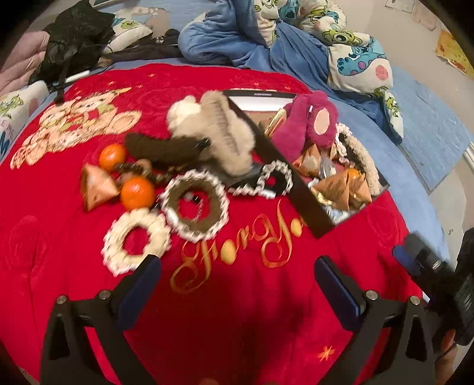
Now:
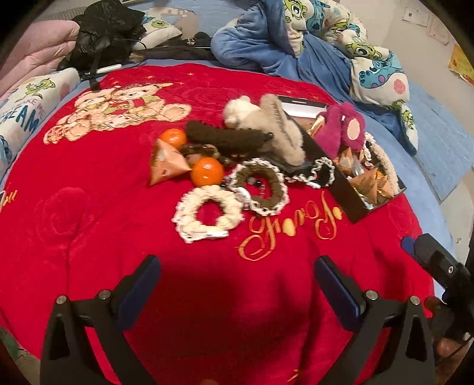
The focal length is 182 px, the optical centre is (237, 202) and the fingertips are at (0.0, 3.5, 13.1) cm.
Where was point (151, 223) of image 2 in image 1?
[87, 253]
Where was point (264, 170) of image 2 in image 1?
[201, 184]
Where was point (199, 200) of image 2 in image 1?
[125, 228]
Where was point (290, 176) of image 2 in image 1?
[235, 187]
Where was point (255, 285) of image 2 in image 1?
[186, 321]
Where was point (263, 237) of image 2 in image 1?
[198, 265]
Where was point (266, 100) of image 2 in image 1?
[207, 99]
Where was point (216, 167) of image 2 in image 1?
[144, 187]
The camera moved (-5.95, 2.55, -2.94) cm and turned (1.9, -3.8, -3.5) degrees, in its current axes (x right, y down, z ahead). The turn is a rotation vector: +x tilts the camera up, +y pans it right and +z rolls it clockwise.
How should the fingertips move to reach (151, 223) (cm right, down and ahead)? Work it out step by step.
In image 1: (87, 253)
Lens distortion: too large to triangulate
Estimated depth ≈ 17.3 cm
Right of the camera ≈ -8.9 cm
Down from the camera ≈ 2.2 cm
Offset = (right, down, depth) - fingertips = (-8.9, 2.2, 17.3) - (0.0, 3.5, 13.1) = (-8.9, -1.3, 4.2) cm
Would closing now pinch that exact spot? no
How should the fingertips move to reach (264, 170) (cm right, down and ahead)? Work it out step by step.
In image 1: (201, 184)
Lens distortion: small
With the camera's turn undone = (201, 184) rotated by (-1.9, 3.8, 3.5) degrees = (214, 188)
Parallax in x = 214 - 264 = -50 px
Pixels from centre = 214 - 237 = -23 px
Depth = (focal length · move right - pixels from centre · move ahead) / parallax = (182 · (-5.95) - (-23) · (-2.94)) / (-50) = (-1082.9 - 67.62) / (-50) = -1150.52 / (-50) = 23.0 cm
Right of the camera ≈ 3.5 cm
Down from the camera ≈ -4.2 cm
Offset = (right, down, depth) - fingertips = (3.5, -4.2, 23.0) - (0.0, 3.5, 13.1) = (3.5, -7.7, 9.9) cm
Would closing now pinch that exact spot? no
